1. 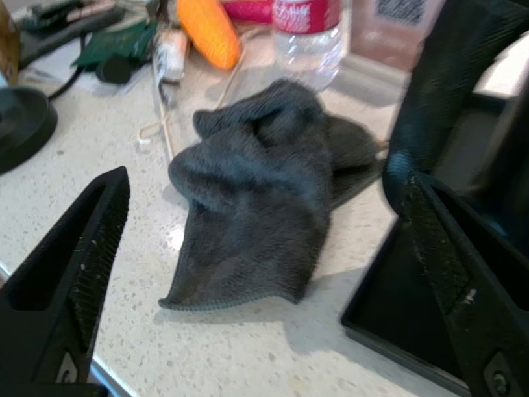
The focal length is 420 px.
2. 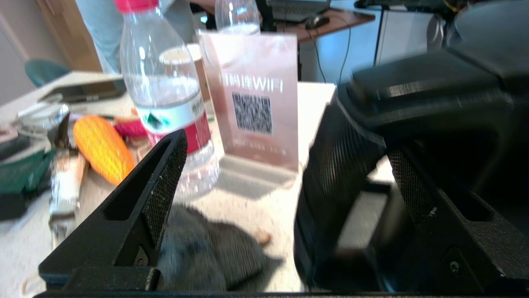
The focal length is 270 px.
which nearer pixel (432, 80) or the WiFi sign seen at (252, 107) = Pixel (432, 80)
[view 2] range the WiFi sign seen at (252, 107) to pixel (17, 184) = 0.29 meters
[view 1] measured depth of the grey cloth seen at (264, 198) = 0.30 meters
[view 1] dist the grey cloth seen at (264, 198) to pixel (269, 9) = 0.28 meters
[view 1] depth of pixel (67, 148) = 0.39 meters
